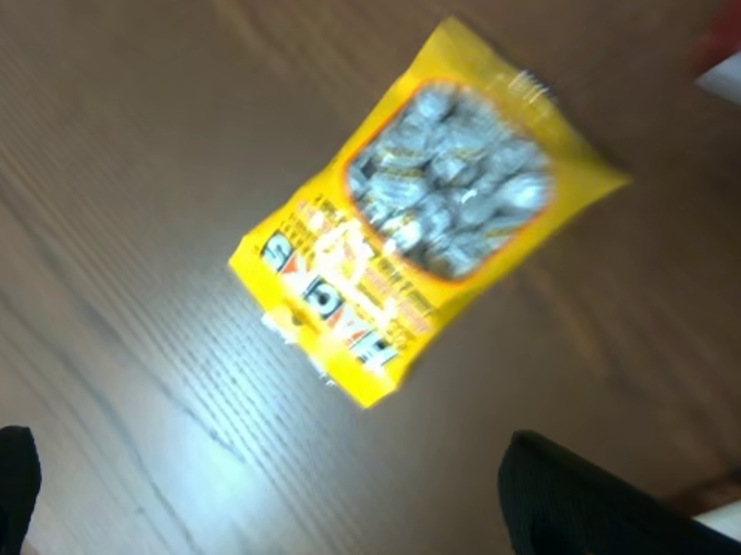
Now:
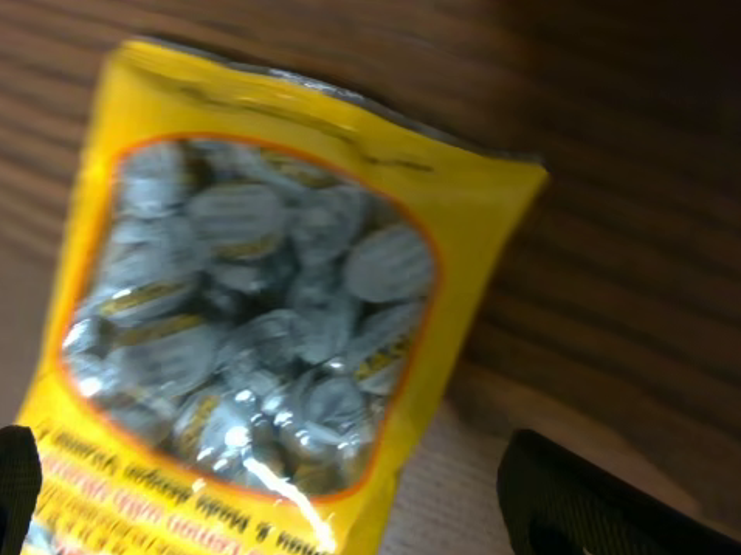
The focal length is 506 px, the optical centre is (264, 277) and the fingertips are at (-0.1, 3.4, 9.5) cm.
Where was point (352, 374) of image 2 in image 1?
[486, 233]
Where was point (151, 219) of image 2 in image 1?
[428, 118]
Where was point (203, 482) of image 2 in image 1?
[387, 253]
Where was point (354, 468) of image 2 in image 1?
[462, 275]
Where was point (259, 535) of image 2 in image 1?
[403, 287]
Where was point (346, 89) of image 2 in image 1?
[553, 95]
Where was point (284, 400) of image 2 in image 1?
[445, 231]
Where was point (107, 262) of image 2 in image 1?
[393, 129]
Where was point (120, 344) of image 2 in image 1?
[379, 171]
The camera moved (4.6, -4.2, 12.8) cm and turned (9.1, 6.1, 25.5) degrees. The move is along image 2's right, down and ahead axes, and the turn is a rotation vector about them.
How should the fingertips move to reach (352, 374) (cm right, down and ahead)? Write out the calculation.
In image 1: (486, 233)
Lens distortion: small
Corrected for the turn = (486, 233) rotated by (-9.1, -6.1, -25.5) degrees = (402, 236)
Disparity in y = 236 − 374 = -138 px
Pixels from centre = 236 − 277 = -41 px
Depth = (focal length × move down − pixels from centre × move ahead) ÷ disparity = (506 × (-4.2) − (-41) × 12.8) ÷ (-138) = (-2125.2 − (-524.8)) ÷ (-138) = -1600.4 ÷ (-138) = 11.6 cm
Right of the camera = (x − centre x) × depth ÷ focal length = (352 − 264) × 11.6 ÷ 506 = 2.0 cm
Down from the camera = (y − centre y) × depth ÷ focal length = (374 − 277) × 11.6 ÷ 506 = 2.2 cm
From the fingertips = (right, down, depth) − fingertips = (2.0, 2.2, 11.6) − (-0.1, 3.4, 9.5) = (2.1, -1.2, 2.1) cm
Would the fingertips close on that exact spot? no
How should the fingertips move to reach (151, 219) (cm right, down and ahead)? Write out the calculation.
In image 1: (428, 118)
Lens distortion: small
Corrected for the turn = (428, 118) rotated by (-9.1, -6.1, -25.5) degrees = (305, 163)
Disparity in x = 305 − 151 = 154 px
Pixels from centre = 305 − 264 = 41 px
Depth = (focal length × move right − pixels from centre × move ahead) ÷ disparity = (506 × 4.6 − 41 × 12.8) ÷ 154 = (2327.6 − 524.8) ÷ 154 = 1802.8 ÷ 154 = 11.7 cm
Right of the camera = (x − centre x) × depth ÷ focal length = (151 − 264) × 11.7 ÷ 506 = -2.6 cm
Down from the camera = (y − centre y) × depth ÷ focal length = (219 − 277) × 11.7 ÷ 506 = -1.3 cm
From the fingertips = (right, down, depth) − fingertips = (-2.6, -1.3, 11.7) − (-0.1, 3.4, 9.5) = (-2.5, -4.7, 2.2) cm
Would the fingertips close on that exact spot? no
